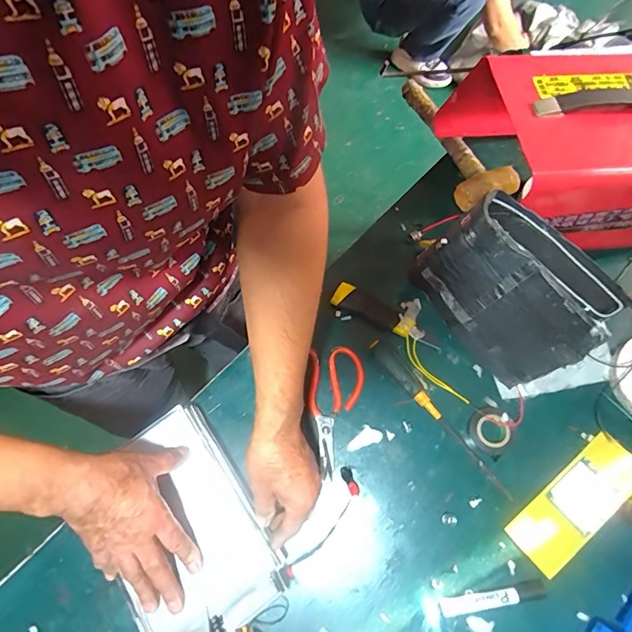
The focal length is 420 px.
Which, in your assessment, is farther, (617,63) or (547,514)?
(617,63)

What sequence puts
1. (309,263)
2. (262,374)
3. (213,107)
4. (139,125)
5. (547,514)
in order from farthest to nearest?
(547,514) → (262,374) → (309,263) → (213,107) → (139,125)

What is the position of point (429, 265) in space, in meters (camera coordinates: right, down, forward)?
(0.154, -0.069, 0.572)

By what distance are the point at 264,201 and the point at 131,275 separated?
0.394ft

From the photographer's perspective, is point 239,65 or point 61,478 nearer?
point 239,65

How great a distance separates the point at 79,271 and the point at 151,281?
0.279ft

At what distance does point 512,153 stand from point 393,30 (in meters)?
1.177

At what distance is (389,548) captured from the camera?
0.535m

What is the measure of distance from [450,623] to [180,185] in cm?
56.0

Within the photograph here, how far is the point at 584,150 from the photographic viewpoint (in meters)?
0.557

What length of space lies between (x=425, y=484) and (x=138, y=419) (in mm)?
529

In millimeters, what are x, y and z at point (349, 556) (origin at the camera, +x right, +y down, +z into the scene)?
(43, 306, 535)

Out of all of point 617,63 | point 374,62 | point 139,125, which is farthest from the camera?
point 374,62

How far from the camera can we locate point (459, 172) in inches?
28.00

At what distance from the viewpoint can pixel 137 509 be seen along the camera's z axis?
1.416 feet

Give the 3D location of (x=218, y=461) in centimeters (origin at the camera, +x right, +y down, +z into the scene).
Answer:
(-12.3, 18.4, 53.2)

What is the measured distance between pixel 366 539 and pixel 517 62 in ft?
2.208

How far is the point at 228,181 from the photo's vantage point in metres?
0.263

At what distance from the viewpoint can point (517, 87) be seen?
56.6cm

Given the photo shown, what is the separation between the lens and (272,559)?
480mm

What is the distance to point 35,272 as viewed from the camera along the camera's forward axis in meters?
0.230

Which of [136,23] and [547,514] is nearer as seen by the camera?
[136,23]

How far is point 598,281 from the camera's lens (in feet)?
1.758
